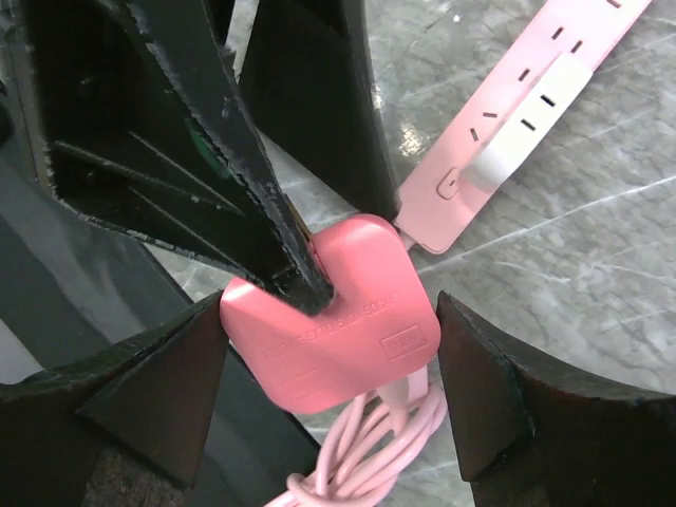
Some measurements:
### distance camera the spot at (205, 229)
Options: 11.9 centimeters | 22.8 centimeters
11.9 centimeters

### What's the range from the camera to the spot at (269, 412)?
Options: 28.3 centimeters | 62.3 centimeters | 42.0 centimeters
28.3 centimeters

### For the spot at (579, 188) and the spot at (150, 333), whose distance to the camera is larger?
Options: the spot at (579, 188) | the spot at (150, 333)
the spot at (579, 188)

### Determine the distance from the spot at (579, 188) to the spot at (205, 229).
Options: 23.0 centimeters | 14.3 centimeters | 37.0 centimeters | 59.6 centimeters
23.0 centimeters

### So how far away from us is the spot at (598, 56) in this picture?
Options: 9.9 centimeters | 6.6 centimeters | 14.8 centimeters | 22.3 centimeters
22.3 centimeters

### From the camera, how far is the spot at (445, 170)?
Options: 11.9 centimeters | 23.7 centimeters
23.7 centimeters

